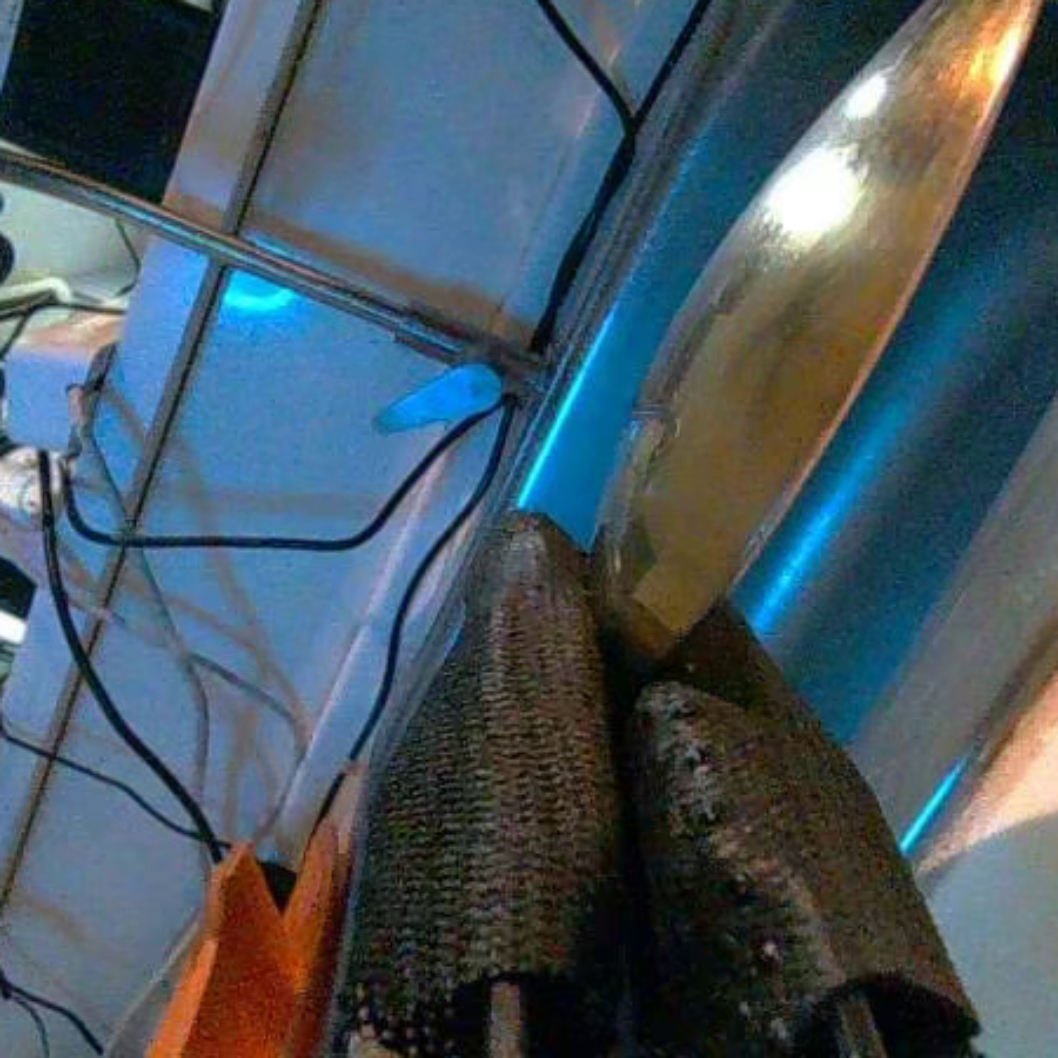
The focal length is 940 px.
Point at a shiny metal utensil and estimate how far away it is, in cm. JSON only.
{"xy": [798, 299], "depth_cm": 6.9}
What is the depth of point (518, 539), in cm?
8.1
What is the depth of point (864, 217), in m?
0.068
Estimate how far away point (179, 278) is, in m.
0.514
